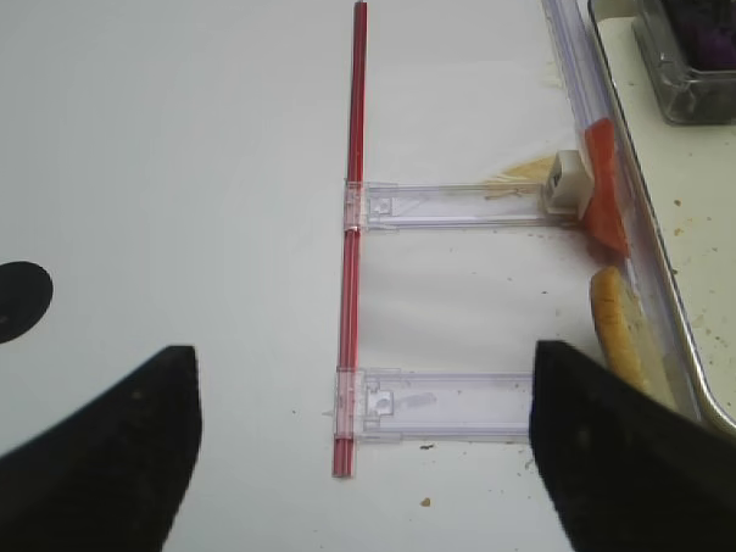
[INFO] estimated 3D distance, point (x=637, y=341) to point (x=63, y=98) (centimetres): 46
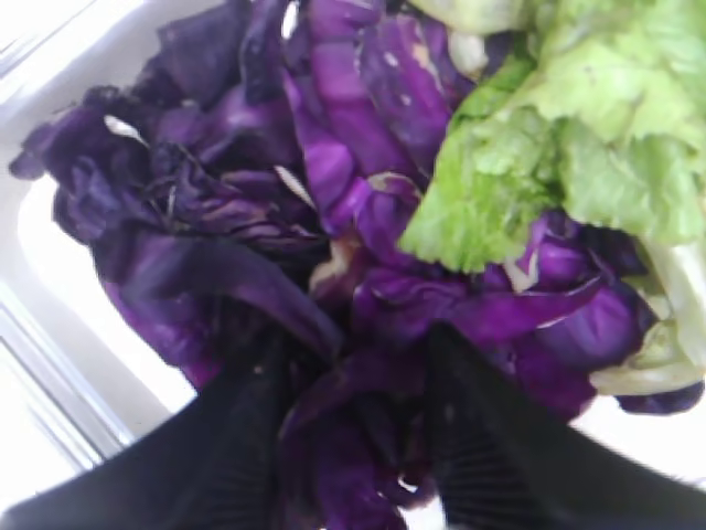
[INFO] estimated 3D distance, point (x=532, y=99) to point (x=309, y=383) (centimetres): 7
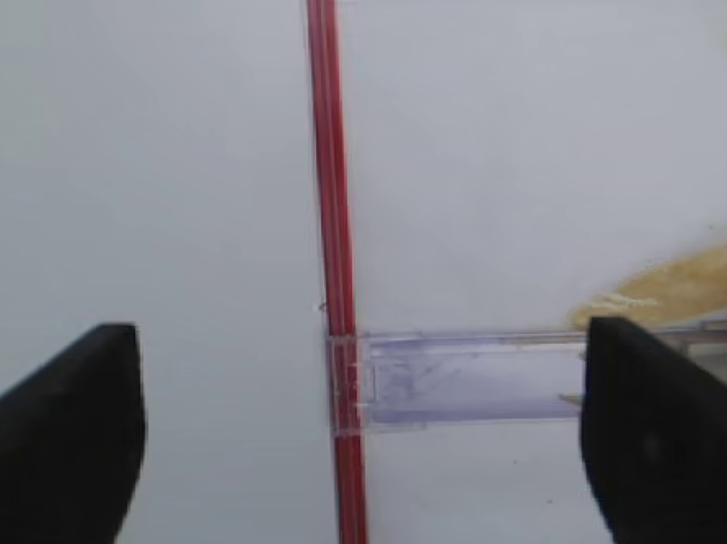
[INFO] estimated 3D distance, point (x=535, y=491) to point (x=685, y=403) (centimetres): 25
